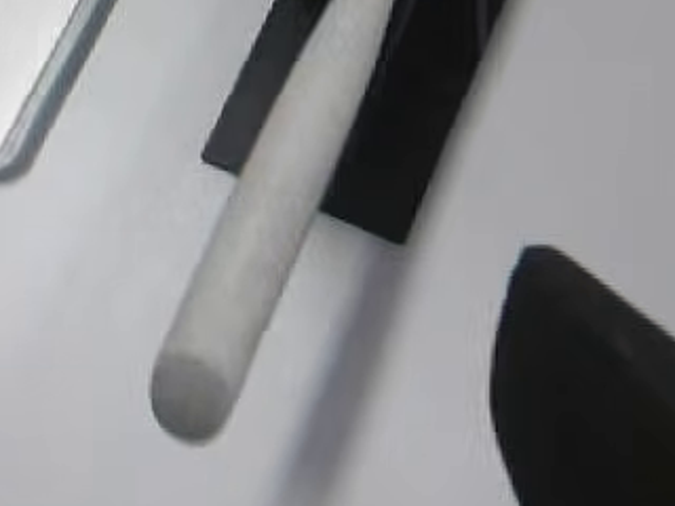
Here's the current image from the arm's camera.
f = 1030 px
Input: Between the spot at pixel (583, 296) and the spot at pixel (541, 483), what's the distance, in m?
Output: 0.021 m
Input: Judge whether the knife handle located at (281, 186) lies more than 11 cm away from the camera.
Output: yes
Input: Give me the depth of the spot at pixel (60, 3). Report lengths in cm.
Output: 35.9 cm
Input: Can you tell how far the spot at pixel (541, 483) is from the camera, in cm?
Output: 11.5 cm
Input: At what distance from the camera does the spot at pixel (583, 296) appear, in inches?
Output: 4.3 in
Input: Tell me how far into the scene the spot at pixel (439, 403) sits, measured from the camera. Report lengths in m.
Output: 0.357 m
